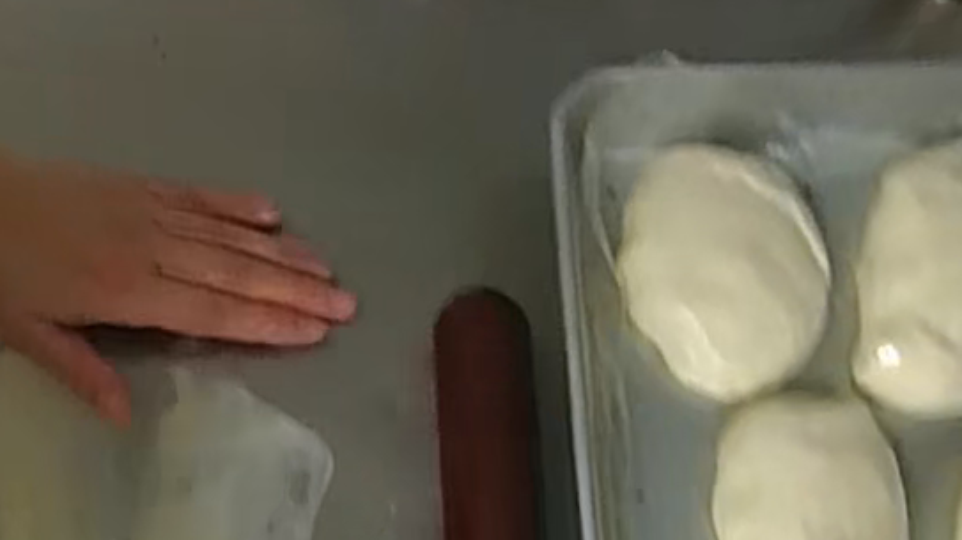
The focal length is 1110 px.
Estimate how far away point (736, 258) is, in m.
0.459
